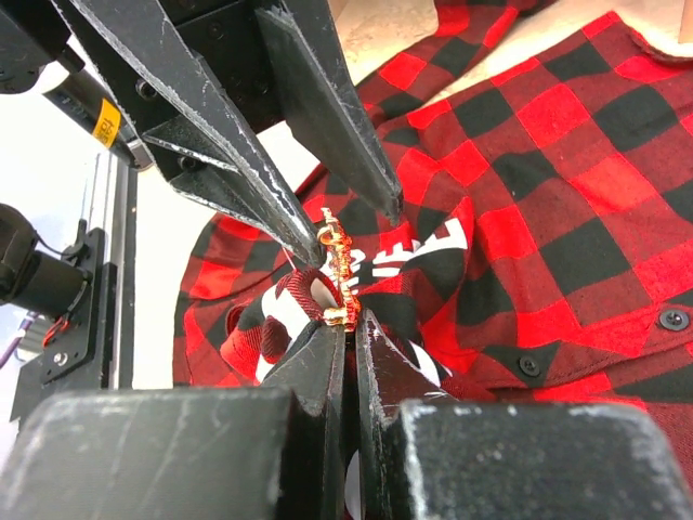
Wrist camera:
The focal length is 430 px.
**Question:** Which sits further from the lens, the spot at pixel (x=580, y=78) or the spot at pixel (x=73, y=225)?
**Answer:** The spot at pixel (x=73, y=225)

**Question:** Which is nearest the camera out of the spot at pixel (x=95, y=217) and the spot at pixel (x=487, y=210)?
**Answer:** The spot at pixel (x=487, y=210)

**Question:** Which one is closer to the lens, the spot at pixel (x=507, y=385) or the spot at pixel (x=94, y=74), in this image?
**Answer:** The spot at pixel (x=507, y=385)

